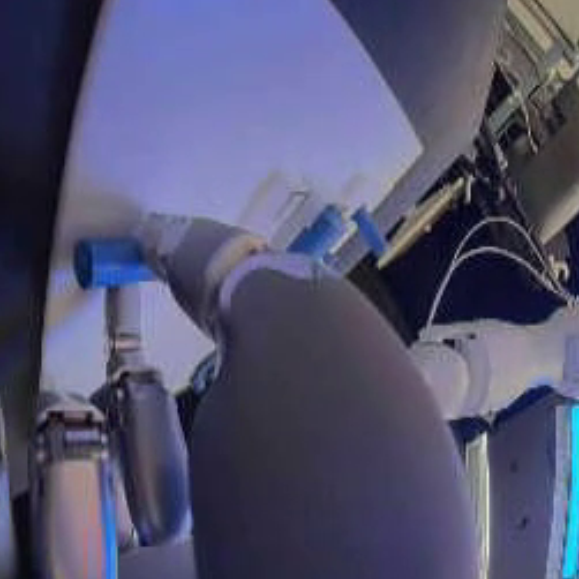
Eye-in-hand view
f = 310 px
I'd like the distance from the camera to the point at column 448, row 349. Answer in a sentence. I'd say 443 mm.
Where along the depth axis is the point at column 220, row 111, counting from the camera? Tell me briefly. 103 mm, roughly.
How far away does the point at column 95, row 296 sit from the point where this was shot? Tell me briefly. Maybe 117 mm.
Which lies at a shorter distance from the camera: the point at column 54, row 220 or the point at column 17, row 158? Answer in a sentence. I'd say the point at column 17, row 158.
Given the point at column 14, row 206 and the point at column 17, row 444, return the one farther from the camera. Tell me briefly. the point at column 17, row 444
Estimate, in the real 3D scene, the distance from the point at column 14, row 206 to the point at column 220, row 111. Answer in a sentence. That's roughly 72 mm.
